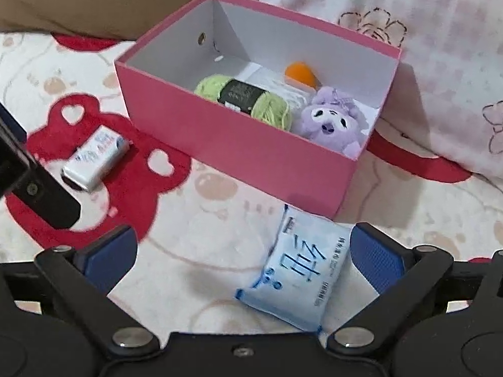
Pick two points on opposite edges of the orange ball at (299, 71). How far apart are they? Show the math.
Actual span: about 4.5 cm
Edge pixels: (287, 66), (317, 80)
Span in the image = sqrt((317 - 287)^2 + (80 - 66)^2) = 33 px
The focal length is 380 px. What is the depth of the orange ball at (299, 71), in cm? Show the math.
Distance = focal length * actual span / span in the image = 380 * 4.5 / 33 = 51.8 cm
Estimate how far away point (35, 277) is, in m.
0.08
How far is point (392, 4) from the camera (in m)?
0.43
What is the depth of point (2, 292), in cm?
6.4
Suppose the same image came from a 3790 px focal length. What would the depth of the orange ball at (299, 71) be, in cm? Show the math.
Distance = focal length * actual span / span in the image = 3790 * 4.5 / 33 = 516.8 cm
